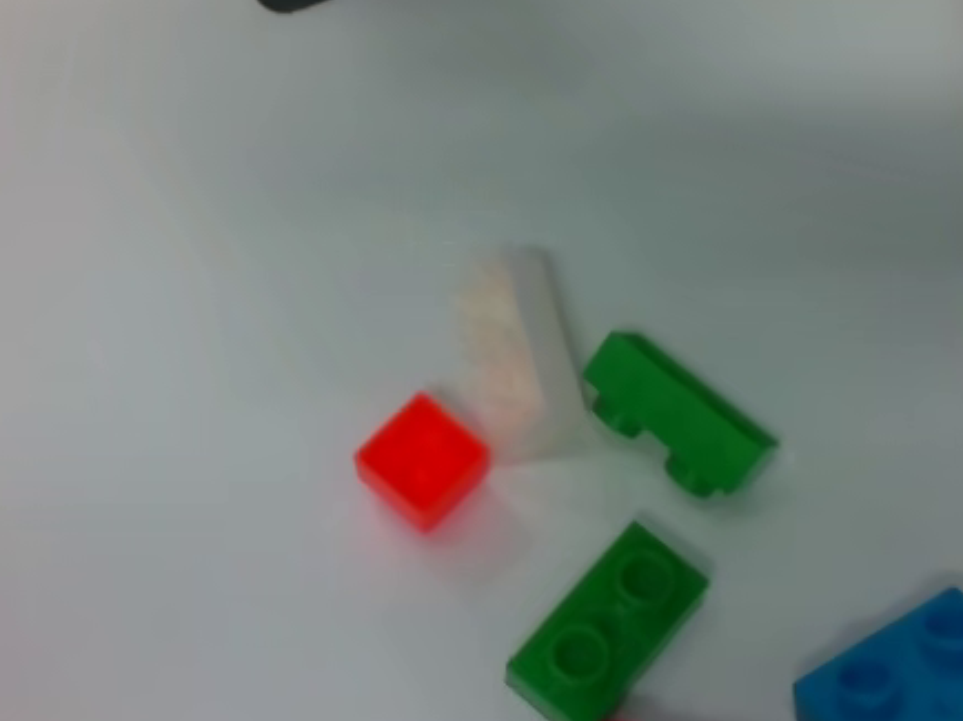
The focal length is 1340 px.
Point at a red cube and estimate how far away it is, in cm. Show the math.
Location: (422, 462)
Edge pixels: (385, 500), (464, 421)
Apparent size = √((464 − 385)² + (500 − 421)²) = 112 px
Real size ≈ 1.8 cm
Depth = focal length × real size ÷ apparent size = 1340 × 1.8 ÷ 112 = 21.5 cm
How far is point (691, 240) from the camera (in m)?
0.248
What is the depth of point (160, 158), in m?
0.253
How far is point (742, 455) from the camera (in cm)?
21.9
